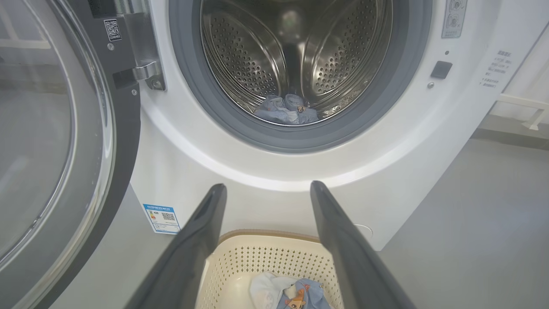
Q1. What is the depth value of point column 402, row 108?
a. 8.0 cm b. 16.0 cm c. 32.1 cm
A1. c

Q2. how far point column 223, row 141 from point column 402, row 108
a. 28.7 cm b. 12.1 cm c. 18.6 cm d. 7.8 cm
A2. a

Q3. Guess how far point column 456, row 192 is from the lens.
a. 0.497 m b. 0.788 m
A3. b

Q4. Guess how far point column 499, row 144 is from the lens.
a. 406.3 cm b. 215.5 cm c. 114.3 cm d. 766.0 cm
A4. c

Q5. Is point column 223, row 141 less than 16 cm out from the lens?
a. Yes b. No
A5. b

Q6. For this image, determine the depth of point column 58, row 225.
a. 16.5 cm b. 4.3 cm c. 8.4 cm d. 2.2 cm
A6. a

